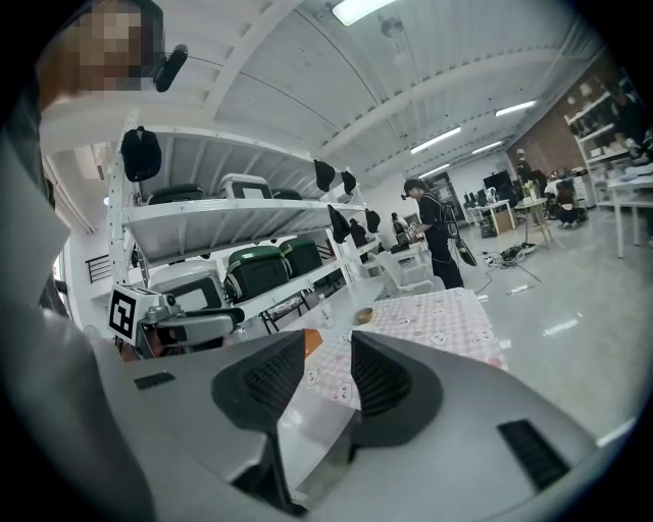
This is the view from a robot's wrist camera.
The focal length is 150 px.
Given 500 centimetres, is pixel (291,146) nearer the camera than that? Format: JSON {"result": true}
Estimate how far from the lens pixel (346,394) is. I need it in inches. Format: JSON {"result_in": 16.2}
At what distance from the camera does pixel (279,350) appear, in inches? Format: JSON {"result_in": 3.1}
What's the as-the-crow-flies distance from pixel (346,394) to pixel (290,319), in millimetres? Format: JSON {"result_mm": 1547}
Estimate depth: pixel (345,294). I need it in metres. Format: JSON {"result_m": 1.626}
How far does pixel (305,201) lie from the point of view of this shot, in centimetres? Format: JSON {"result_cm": 92.0}
